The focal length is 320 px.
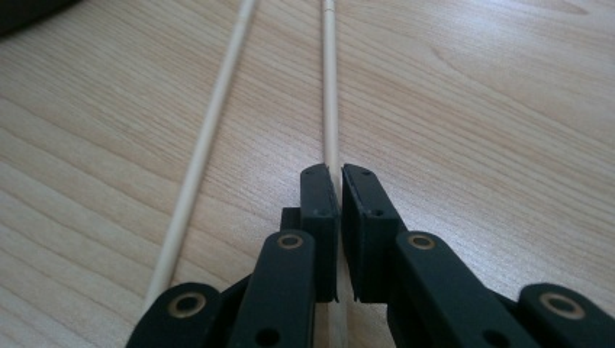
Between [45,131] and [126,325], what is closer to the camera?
[126,325]

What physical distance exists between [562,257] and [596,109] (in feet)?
0.215

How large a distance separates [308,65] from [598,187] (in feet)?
0.403

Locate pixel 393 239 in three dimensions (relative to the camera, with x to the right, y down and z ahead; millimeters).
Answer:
(20, 15, 73)

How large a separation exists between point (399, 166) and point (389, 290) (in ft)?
0.191

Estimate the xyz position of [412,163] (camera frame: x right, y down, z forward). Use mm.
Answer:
(41, -4, 122)

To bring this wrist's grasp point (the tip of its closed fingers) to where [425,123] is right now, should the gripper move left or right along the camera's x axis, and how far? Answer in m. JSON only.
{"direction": "right", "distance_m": 0.039}

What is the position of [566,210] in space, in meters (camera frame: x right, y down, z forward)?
(0.096, 0.014, 0.115)

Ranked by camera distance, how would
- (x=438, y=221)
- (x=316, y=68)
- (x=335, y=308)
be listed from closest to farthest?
(x=335, y=308)
(x=438, y=221)
(x=316, y=68)

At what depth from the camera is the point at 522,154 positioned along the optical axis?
4.84 inches

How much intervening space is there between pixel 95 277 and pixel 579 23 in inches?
8.90

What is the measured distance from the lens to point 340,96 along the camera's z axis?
0.434 feet

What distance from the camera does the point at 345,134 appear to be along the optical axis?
12.7cm

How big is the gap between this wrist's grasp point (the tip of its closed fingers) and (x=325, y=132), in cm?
2.7

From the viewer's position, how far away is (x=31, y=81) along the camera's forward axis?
0.136 metres

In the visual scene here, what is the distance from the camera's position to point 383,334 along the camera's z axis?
0.286 ft

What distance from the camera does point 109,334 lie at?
4.08 inches

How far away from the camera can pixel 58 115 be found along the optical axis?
131mm

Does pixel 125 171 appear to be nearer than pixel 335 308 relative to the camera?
No

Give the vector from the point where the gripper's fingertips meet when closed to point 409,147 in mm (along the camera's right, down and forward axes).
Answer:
(32, -17, 12)

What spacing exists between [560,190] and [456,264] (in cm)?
8.7

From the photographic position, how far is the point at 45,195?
0.119 m

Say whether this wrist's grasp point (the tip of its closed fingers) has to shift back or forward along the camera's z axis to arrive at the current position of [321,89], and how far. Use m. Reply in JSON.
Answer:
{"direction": "forward", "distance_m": 0.021}

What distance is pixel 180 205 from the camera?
117mm

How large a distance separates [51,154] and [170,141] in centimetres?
4.7

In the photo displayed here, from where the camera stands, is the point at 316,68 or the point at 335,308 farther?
the point at 316,68

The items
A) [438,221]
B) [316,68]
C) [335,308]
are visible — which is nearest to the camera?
[335,308]
